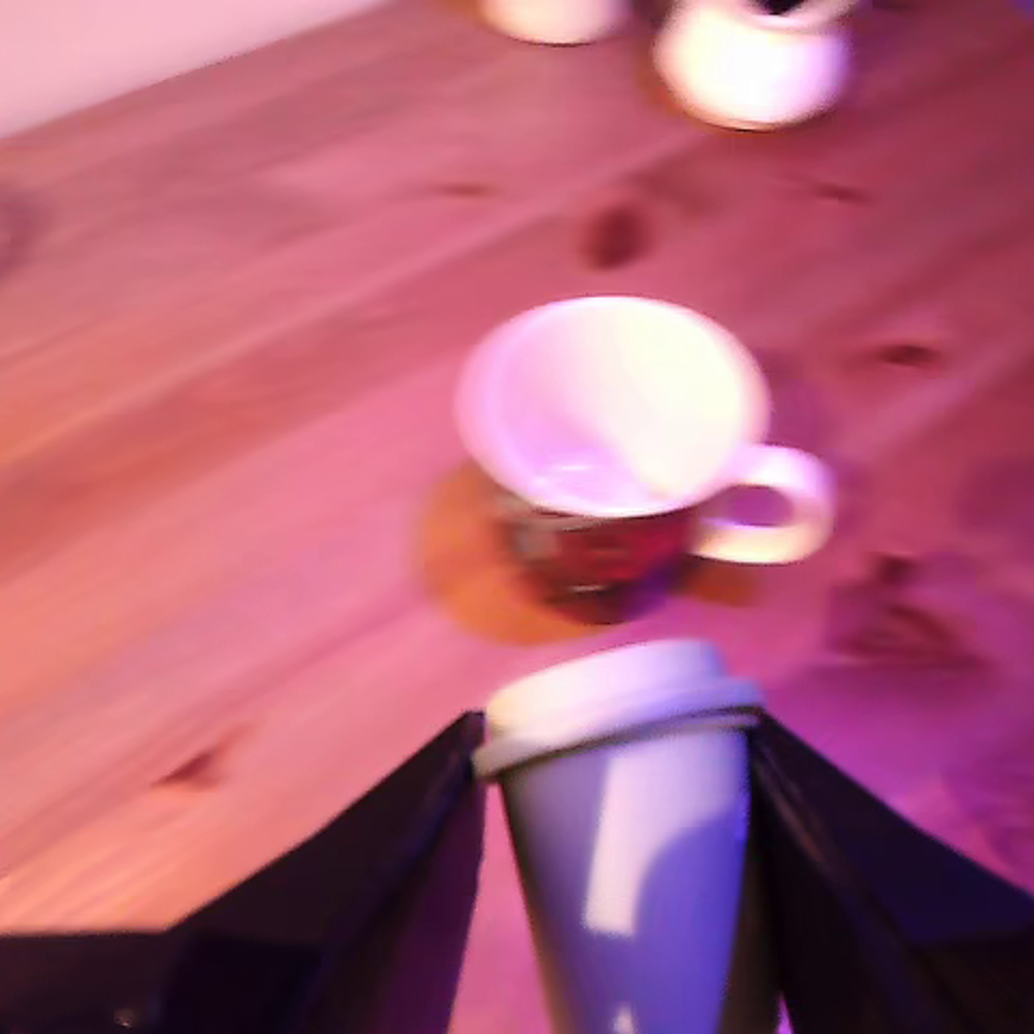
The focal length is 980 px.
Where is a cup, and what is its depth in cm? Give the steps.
Pixel: (617, 752)
Edges: (514, 848), (746, 835)
Apparent span = sqrt((746 - 514)**2 + (848 - 835)**2) = 232 px
Real span ~ 2.4 cm
Distance from the camera = focal length * real span / apparent span = 980 * 2.4 / 232 = 10.1 cm
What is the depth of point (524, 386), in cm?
31.8
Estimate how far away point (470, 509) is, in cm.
35.4
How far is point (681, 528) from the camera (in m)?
0.287
